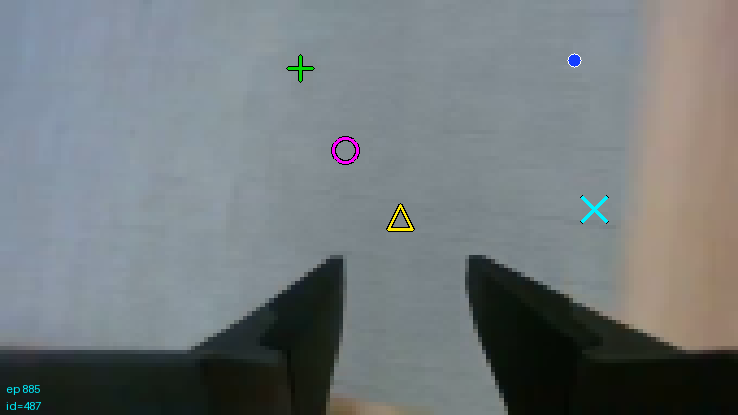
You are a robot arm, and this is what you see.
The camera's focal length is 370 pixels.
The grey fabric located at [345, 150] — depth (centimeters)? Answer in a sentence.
The camera's distance to the grey fabric located at [345, 150] comes out to 16.5 centimetres.

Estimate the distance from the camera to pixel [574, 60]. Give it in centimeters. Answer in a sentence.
Pixel [574, 60] has a depth from the camera of 15.4 centimetres.

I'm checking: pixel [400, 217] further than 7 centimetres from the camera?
Yep.

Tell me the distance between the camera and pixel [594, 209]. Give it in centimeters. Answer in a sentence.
In camera coordinates, pixel [594, 209] has a depth of 15.1 centimetres.

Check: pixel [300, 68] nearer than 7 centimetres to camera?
Nope.

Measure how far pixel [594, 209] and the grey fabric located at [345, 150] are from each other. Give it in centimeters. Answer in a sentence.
The 3D distance between pixel [594, 209] and the grey fabric located at [345, 150] comes to 10.6 centimetres.

